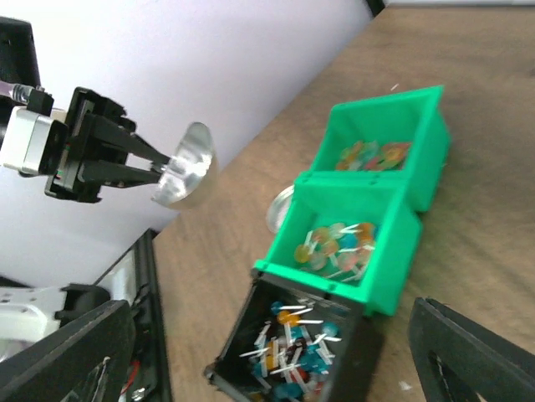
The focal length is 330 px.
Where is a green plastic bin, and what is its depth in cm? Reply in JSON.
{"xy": [405, 116], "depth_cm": 38.7}
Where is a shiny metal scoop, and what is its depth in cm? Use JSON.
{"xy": [188, 179], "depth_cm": 25.0}
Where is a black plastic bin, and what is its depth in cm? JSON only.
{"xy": [348, 380], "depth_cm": 26.8}
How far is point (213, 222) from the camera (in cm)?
62.5
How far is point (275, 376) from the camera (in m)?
0.36
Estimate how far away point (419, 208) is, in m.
0.35
